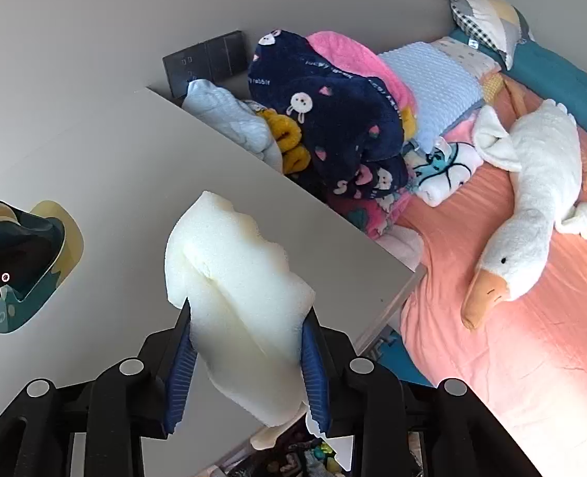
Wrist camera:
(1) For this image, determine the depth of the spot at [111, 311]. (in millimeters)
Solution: Approximately 229 millimeters.
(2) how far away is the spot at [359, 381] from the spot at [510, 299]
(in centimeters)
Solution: Around 60.3 centimeters.
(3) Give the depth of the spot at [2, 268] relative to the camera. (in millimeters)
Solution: That's 111 millimeters.
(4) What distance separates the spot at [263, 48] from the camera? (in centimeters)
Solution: 49.7 centimeters or so.
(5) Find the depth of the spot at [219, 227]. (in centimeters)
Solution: Its depth is about 11.5 centimeters.
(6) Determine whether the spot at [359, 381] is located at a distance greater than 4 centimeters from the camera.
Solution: yep
